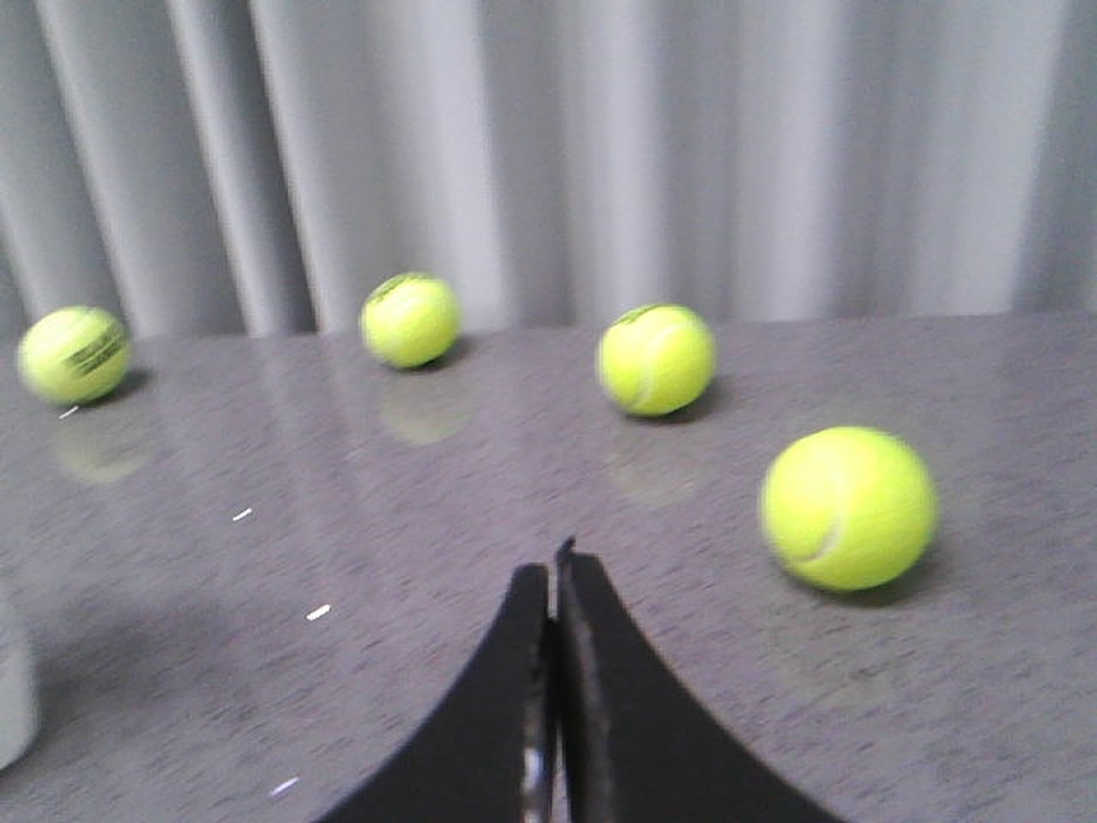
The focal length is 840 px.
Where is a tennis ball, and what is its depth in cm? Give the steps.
Pixel: (847, 504)
Endpoints: (848, 427), (848, 590)
Size in the image = 590 - 427 = 163 px
Actual size ≈ 6.5 cm
Depth = focal length * actual size / size in the image = 840 * 6.5 / 163 = 33.5 cm
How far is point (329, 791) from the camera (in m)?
0.28
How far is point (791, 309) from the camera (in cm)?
63.9
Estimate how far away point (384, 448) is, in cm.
51.0
